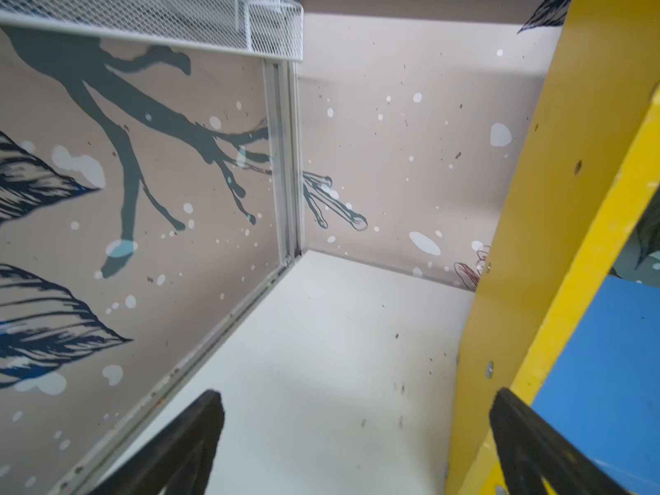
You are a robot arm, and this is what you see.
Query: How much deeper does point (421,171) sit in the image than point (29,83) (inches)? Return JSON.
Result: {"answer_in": 9.1}
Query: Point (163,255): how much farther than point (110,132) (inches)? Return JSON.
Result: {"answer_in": 3.0}
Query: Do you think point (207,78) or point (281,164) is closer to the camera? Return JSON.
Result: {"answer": "point (207,78)"}
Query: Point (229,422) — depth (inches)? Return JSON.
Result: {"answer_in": 11.8}
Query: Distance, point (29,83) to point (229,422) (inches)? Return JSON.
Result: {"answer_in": 12.5}
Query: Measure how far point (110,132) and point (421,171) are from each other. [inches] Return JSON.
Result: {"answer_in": 15.9}
